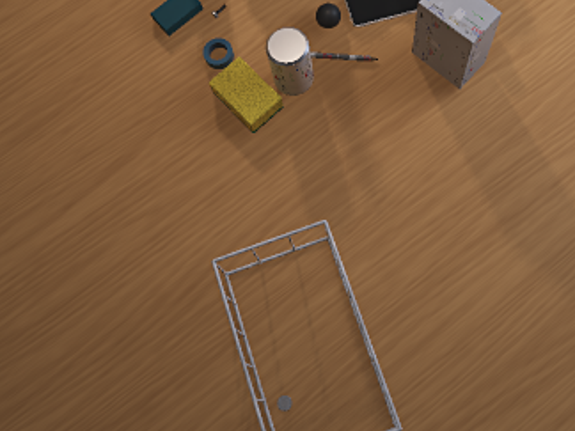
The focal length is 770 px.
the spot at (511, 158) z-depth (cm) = 119
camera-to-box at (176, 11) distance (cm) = 128
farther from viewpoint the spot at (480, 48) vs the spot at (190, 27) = spot at (190, 27)
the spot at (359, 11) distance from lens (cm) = 126
